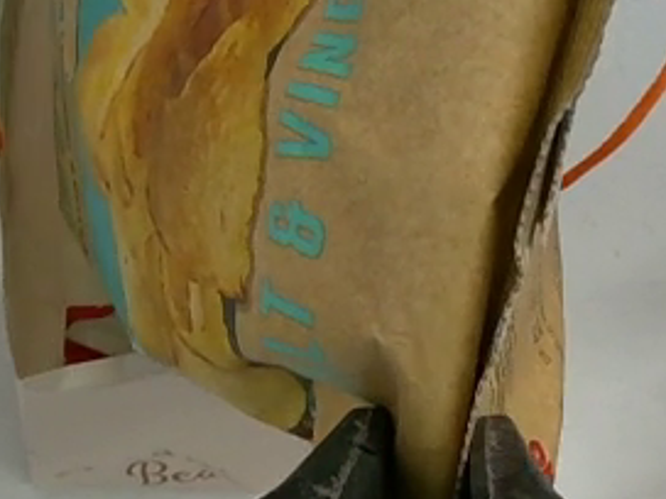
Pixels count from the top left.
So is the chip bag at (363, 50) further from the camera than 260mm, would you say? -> no
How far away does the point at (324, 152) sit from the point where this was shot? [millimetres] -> ~148mm
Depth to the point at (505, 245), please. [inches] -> ~5.2in
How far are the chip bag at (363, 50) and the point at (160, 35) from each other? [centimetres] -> ~6.2cm
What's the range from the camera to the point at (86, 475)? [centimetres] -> ~47.2cm
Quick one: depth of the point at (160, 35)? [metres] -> ~0.190m
